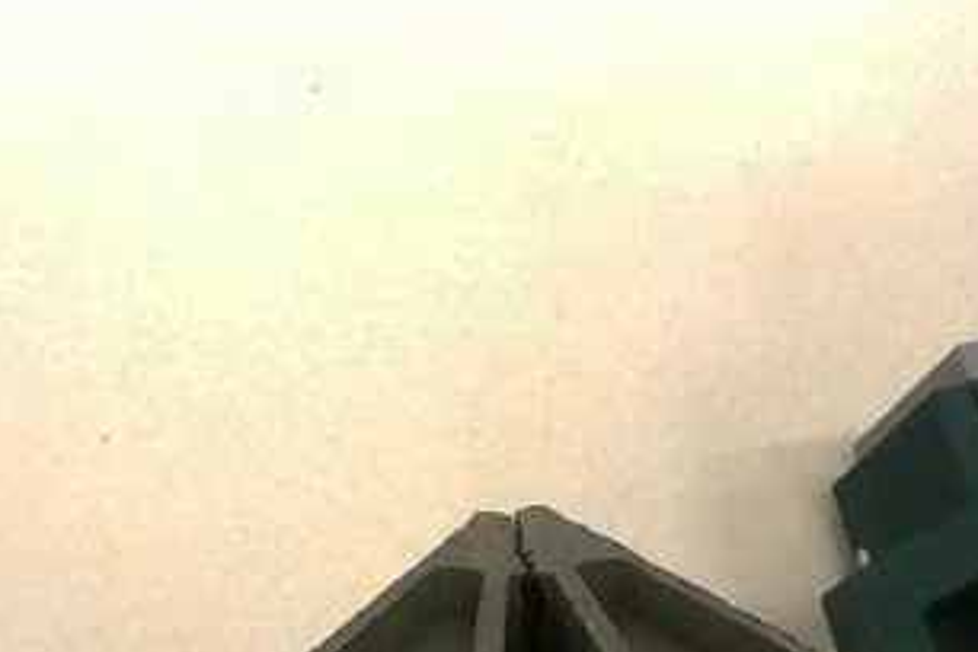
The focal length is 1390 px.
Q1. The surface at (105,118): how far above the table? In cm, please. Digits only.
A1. 0.0

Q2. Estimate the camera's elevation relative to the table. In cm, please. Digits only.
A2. 39.4

